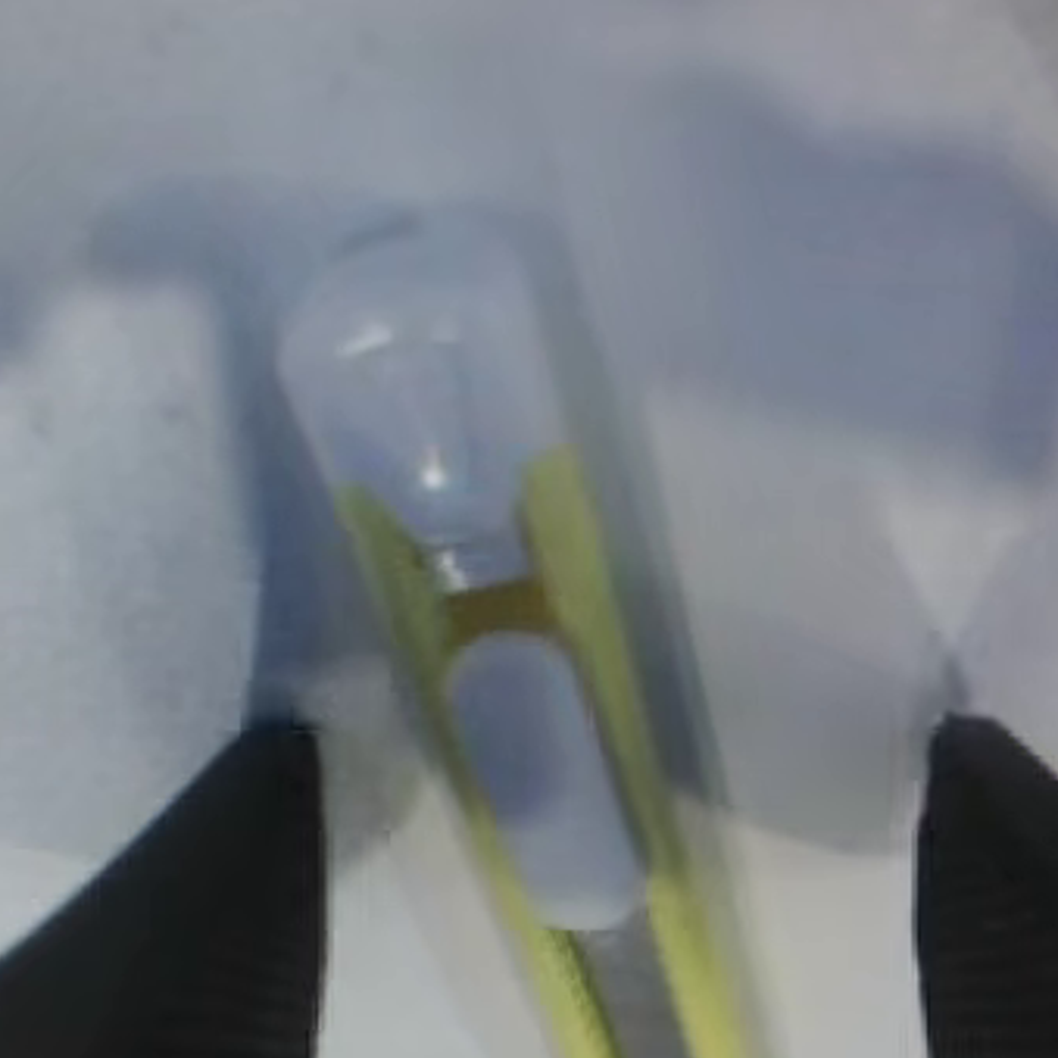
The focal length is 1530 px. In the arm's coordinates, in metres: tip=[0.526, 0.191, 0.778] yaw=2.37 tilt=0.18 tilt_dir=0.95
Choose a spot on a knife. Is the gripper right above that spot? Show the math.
Knife: at (532, 797)
Where the gripper would land: (620, 832)
Gap right in the picture: about -0.007 m
Gap up in the picture: about 0.011 m
Picture right, in the arm's axes = (cos(yaw), sin(yaw)) = (cos(2.37), sin(2.37)) = (-0.717, 0.697)
Picture up, in the arm's axes = (-sin(yaw), cos(yaw)) = (-0.697, -0.717)
Move = gap right * picture right + gap up * picture up = -0.007 * (-0.717, 0.697) + 0.011 * (-0.697, -0.717) = (-0.003, -0.013) m
New position = tip + move = (0.526, 0.191) + (-0.003, -0.013) = (0.523, 0.178) m
Distance to move = sqrt((-0.003)^2 + (-0.013)^2) = 0.013 m
Lined up (within 0.02 m)? 0.013 < 0.02, so yes
